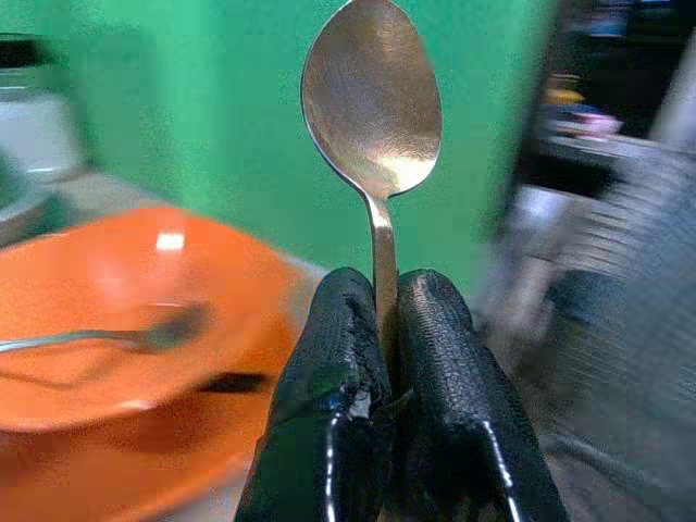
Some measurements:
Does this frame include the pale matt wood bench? No
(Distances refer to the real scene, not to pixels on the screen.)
How far is the spot at pixel column 248, row 141 from the spot at pixel column 37, row 374? 8.4 inches
Please report the distance between the lens and the spot at pixel column 392, row 290. 3.7 inches
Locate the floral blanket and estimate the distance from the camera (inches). I don't see the floral blanket anywhere in the frame.
Locate a gold spoon and estimate the distance from the camera (inches). column 373, row 103, 4.9 inches
